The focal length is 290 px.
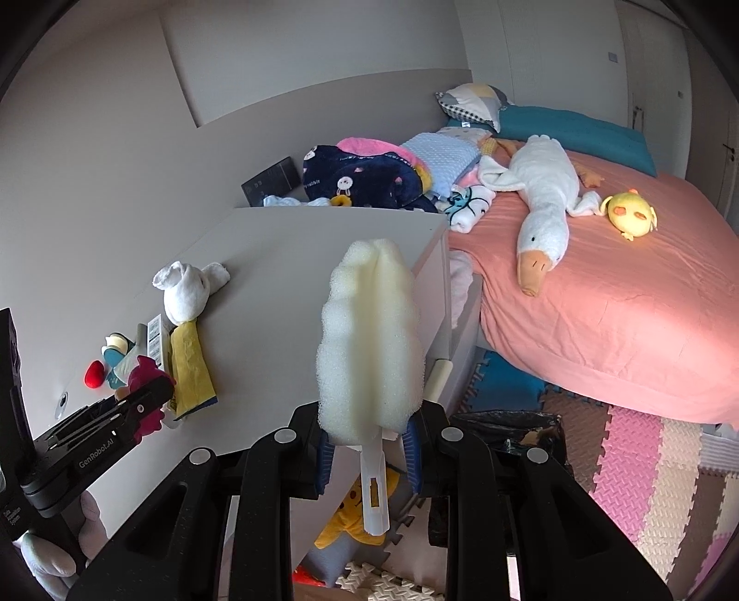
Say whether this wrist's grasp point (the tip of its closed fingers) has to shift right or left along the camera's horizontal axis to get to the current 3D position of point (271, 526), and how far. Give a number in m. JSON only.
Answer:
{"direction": "left", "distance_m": 0.021}

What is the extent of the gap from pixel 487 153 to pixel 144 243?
136.1 centimetres

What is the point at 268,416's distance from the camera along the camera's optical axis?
200mm

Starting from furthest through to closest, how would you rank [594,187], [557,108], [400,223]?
1. [557,108]
2. [594,187]
3. [400,223]

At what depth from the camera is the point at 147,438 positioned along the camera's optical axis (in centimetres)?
19.9

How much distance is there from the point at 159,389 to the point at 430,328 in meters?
0.337

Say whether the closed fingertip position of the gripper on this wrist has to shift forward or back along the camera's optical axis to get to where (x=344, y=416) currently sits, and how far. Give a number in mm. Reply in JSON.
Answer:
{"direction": "back", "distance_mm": 44}

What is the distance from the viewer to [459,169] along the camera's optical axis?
2.608ft

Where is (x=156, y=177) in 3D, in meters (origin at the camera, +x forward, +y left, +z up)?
(0.398, 0.421, 0.264)

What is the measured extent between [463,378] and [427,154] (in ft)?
2.389

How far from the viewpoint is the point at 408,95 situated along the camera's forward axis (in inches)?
41.30

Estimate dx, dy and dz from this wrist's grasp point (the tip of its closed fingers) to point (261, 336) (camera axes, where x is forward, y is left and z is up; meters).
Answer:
(0.132, 0.106, 0.012)

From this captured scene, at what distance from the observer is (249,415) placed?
0.203 meters

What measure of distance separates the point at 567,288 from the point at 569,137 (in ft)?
4.235

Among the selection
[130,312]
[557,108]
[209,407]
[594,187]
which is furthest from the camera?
[557,108]

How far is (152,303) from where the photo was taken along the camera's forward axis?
0.378 m

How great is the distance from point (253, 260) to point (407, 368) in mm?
343

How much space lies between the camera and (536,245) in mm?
569

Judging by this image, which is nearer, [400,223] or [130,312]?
[400,223]

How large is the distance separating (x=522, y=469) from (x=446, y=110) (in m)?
1.844

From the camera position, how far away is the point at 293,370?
226mm

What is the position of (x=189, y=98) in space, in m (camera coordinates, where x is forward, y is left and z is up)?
(0.377, 0.380, 0.447)

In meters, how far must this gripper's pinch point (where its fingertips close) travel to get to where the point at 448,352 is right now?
0.433

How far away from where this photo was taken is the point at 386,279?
0.343 ft

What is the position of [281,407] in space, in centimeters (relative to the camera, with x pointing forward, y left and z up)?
(20.4, 6.8, -7.4)

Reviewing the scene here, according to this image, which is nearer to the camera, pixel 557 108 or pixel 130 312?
pixel 130 312
